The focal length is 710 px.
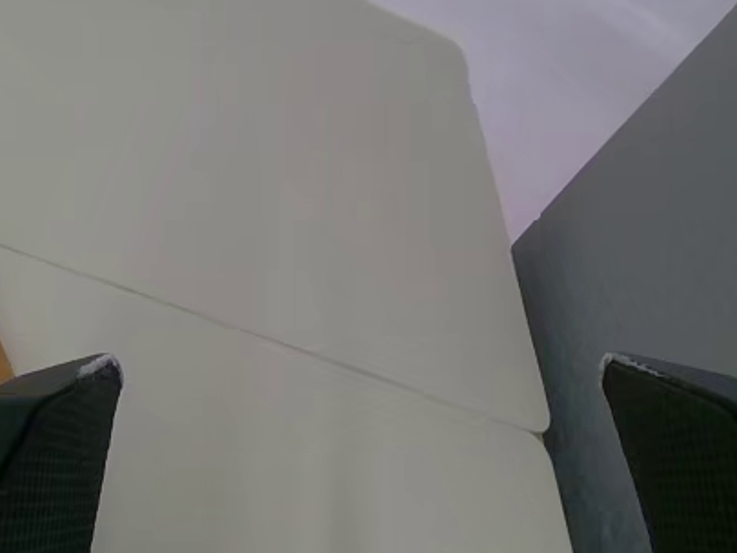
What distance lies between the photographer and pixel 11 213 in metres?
0.274

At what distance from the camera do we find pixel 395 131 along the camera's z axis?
0.497 metres

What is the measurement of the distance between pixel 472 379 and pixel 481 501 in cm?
7.0

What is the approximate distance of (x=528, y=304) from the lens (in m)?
0.502

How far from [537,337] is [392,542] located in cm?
23.2

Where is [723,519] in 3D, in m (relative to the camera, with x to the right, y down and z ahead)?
(0.038, 0.026, 0.078)

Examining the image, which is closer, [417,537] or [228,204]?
[417,537]

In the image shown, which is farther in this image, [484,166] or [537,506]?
[484,166]

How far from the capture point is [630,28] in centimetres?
78.4

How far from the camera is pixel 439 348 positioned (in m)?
0.367

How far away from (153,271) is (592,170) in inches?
14.14

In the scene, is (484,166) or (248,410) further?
(484,166)

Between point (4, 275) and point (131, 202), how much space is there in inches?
2.98

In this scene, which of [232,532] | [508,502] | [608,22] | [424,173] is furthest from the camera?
[608,22]

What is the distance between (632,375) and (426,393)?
9.58 inches

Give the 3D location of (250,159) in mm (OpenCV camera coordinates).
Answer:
(-65, -63, 387)

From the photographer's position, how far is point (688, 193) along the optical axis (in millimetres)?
429

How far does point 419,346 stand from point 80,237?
6.62 inches

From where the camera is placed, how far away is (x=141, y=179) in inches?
12.93

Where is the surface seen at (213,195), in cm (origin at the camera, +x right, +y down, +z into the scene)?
(-7.7, -4.0, 34.9)

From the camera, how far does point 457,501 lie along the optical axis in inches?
11.93

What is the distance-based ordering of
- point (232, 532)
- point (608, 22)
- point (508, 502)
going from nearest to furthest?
point (232, 532) → point (508, 502) → point (608, 22)

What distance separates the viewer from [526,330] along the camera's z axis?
1.382ft
